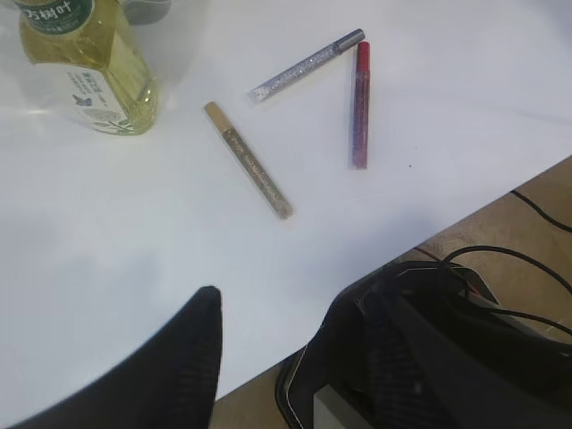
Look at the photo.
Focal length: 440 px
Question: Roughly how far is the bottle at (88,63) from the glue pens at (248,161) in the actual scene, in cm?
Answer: About 15.9 cm, straight-line.

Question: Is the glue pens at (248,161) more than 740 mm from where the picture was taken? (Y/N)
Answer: N

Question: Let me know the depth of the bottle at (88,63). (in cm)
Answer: I'd estimate 28.7 cm.

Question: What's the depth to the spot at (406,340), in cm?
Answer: 8.9 cm from the camera.

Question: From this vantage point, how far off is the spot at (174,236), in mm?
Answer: The spot at (174,236) sits about 393 mm away.

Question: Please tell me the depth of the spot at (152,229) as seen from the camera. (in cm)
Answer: Its depth is about 39.3 cm.

